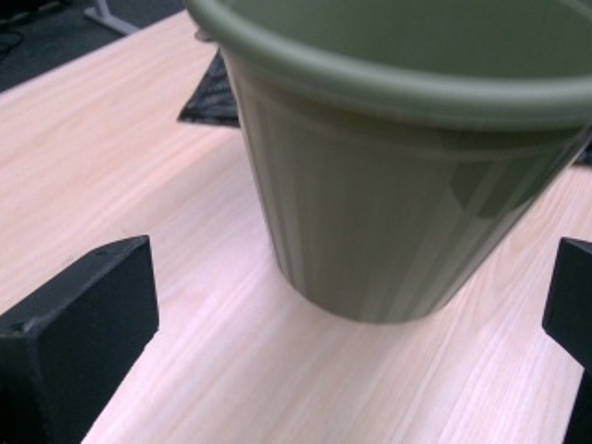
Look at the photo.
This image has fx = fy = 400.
Looking at this photo, what's the depth of the spot at [219, 417], in millimetres? The estimated depth of the spot at [219, 417] from the camera is 242 mm.
From where this photo was taken, how far away is the spot at [337, 300], in millimetres? The spot at [337, 300] appears at a camera distance of 261 mm.
Estimate how far from the lens the spot at [145, 372] is. I need it in millimetres. From the viewpoint of this photo, the spot at [145, 372] is 259 mm away.
Checking: how far is the spot at [169, 221] from the spot at [219, 417], in millimetres? The distance separating the spot at [169, 221] and the spot at [219, 417] is roughly 163 mm.
What's the depth of the spot at [111, 226] in this frame, in millimetres? From the lens, the spot at [111, 226] is about 335 mm away.
In three-dimensional space, how far apart are the spot at [111, 226] and the spot at [337, 300], in millimetres? The straight-line distance between the spot at [111, 226] and the spot at [337, 300] is 198 mm.
